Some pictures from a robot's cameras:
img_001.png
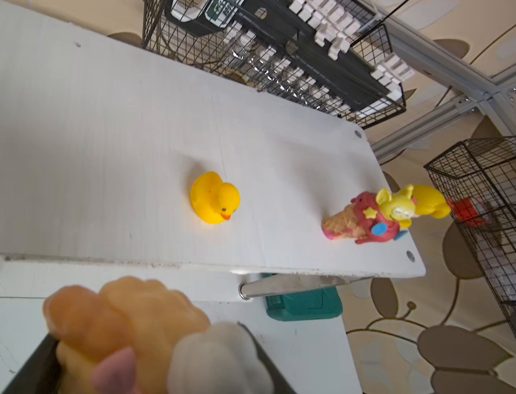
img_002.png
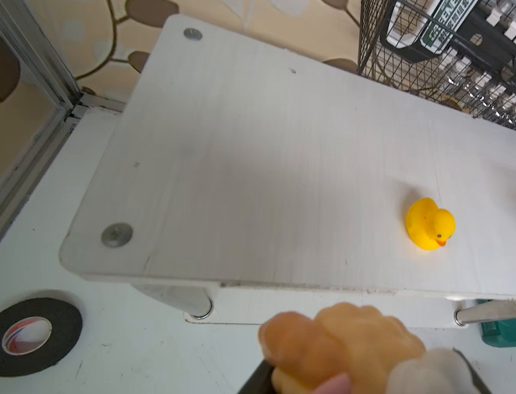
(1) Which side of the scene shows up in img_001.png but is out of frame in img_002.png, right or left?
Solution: Right.
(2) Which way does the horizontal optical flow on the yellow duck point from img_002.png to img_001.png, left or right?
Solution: Left.
